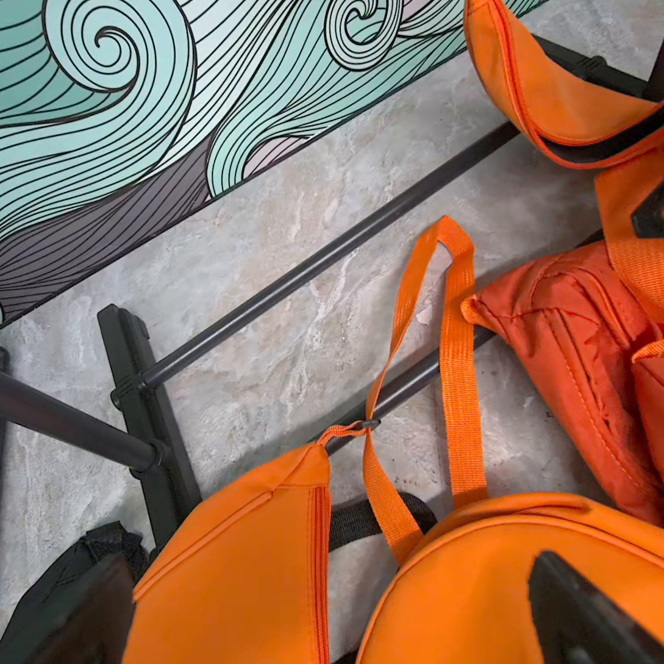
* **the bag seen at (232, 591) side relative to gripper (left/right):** Left
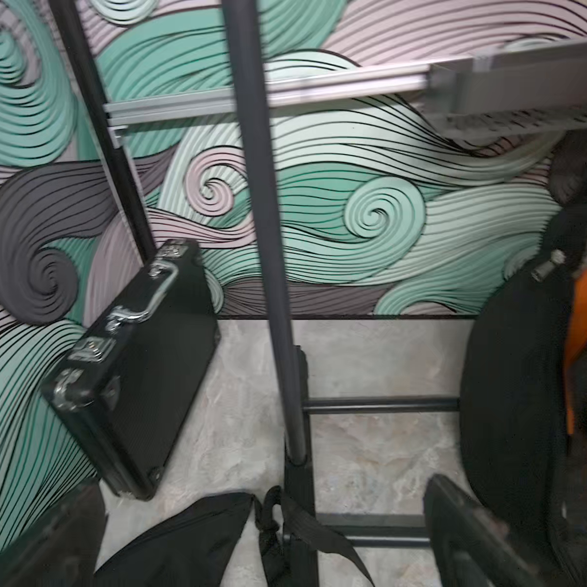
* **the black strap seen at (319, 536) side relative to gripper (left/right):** Right
